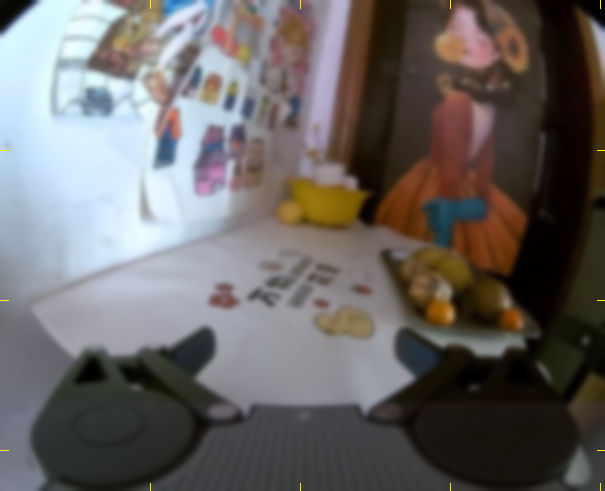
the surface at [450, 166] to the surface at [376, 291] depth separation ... 19.7 in
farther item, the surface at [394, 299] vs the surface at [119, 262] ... the surface at [394, 299]
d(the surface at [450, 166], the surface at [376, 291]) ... 29.7 in
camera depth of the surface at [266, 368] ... 7.7 in
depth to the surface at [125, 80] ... 8.0 in
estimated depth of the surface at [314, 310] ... 11.4 in
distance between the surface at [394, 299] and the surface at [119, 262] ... 13.6 in
